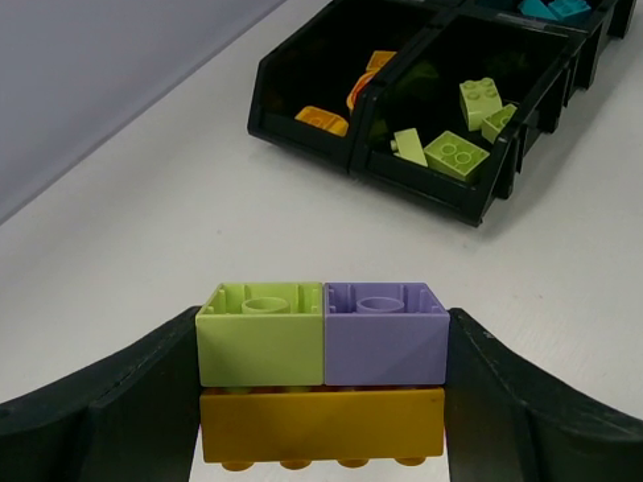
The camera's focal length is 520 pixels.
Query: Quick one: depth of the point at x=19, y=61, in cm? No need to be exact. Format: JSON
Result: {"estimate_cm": 52}
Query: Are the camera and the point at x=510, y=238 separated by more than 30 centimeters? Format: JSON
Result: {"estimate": true}
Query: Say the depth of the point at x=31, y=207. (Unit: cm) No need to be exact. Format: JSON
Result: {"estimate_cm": 54}
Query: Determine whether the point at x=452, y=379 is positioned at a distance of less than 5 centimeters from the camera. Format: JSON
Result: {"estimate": false}
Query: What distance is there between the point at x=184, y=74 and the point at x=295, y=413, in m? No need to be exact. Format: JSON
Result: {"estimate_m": 0.62}
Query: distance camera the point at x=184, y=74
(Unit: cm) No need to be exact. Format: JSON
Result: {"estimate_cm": 67}
